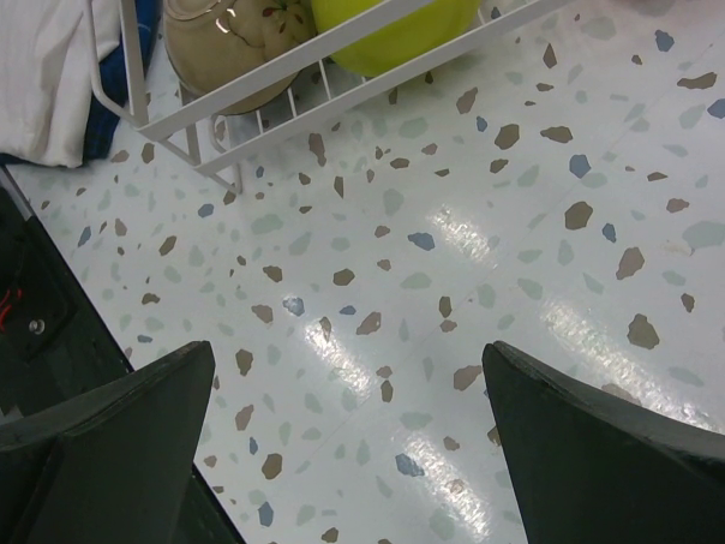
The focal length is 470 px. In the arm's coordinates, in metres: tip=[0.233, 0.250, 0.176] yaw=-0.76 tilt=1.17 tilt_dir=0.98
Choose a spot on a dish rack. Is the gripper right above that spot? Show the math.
Dish rack: at (283, 69)
Where the gripper would land: (444, 385)
Error right in the picture ≈ -0.059 m
Error up in the picture ≈ 0.167 m
Picture right, in the arm's axes = (cos(yaw), sin(yaw)) = (cos(-0.76), sin(-0.76)) = (0.725, -0.689)
Picture up, in the arm's axes = (-sin(yaw), cos(yaw)) = (0.689, 0.725)
Move = error right × picture right + error up × picture up = -0.059 × (0.725, -0.689) + 0.167 × (0.689, 0.725) = (0.072, 0.162) m
Goal = tip + move = (0.233, 0.250) + (0.072, 0.162) = (0.305, 0.412) m
Distance to move = √(0.072² + 0.162²) = 0.177 m
Lined up (within 0.02 m)? 0.177 ≥ 0.02, so no
